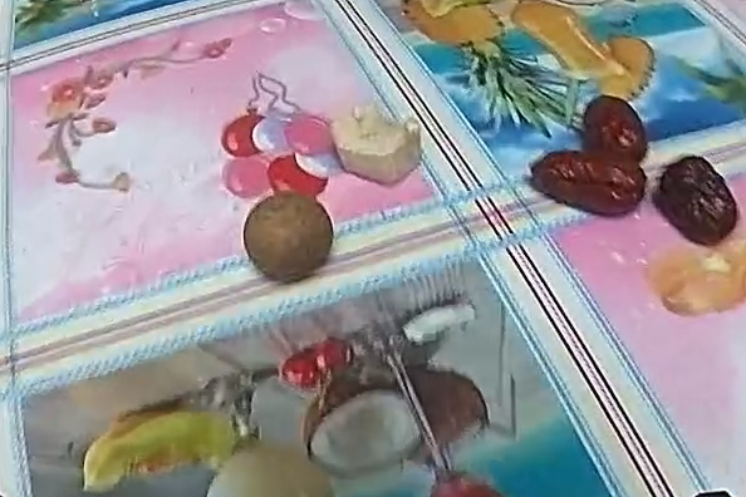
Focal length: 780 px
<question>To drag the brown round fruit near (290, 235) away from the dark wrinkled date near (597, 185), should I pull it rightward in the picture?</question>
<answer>no</answer>
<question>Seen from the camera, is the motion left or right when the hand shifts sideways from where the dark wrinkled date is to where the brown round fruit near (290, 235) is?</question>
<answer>left</answer>
